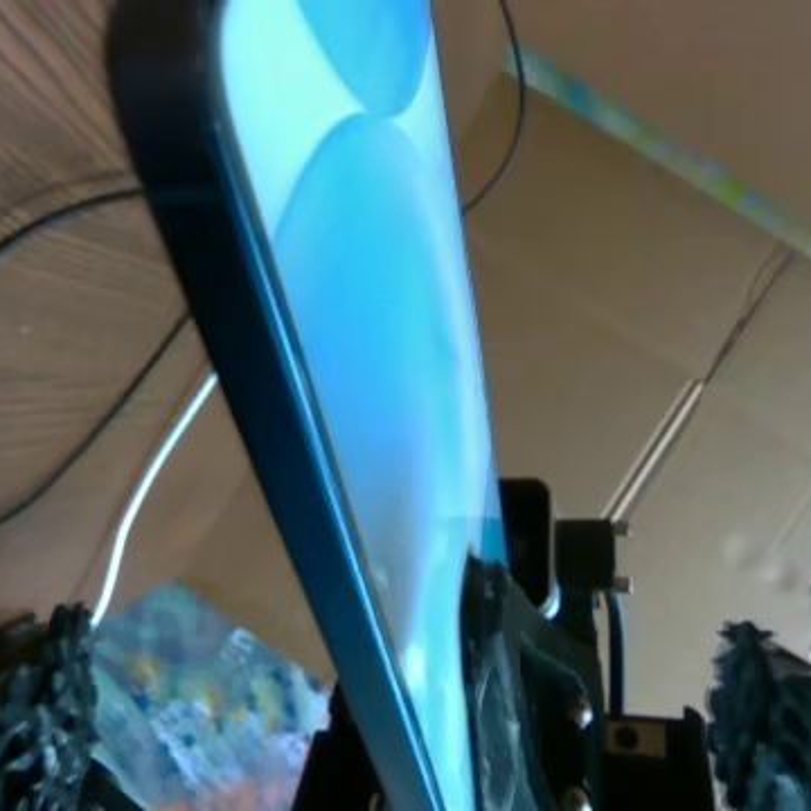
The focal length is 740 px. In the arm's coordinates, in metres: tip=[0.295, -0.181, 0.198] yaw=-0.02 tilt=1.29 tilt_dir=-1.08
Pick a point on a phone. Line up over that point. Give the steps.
Phone: at (273, 91)
Where the gripper would land: (406, 665)
Gap right in the image ~ 0.039 m, ignoring height (the point only appears left of the landing spot because of the viewpoint)
Gap up in the image ~ 0.047 m
Image right, in the arm's axes = (cos(yaw), sin(yaw)) = (cos(-0.02), sin(-0.02)) = (1.000, -0.020)
Image up, in the arm's axes = (-sin(yaw), cos(yaw)) = (0.020, 1.000)
Move = gap right * image right + gap up * image up = 0.039 * (1.000, -0.020) + 0.047 * (0.020, 1.000) = (0.040, 0.046) m
New position = tip + move = (0.295, -0.181) + (0.040, 0.046) = (0.335, -0.135) m
Length of the move = sqrt(0.040**2 + 0.046**2) = 0.061 m
Already lined up (within 0.02 m)? 0.061 >= 0.02, so no
